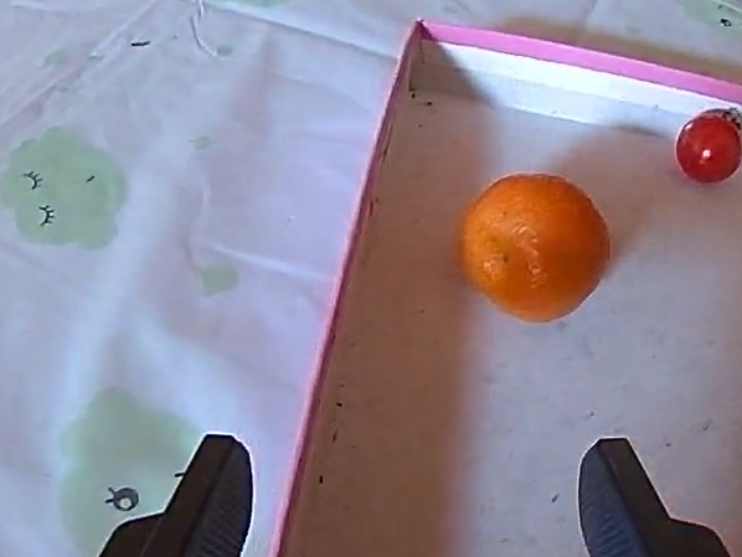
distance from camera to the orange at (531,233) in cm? 19.9 cm.
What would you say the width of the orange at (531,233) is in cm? 4.0 cm.
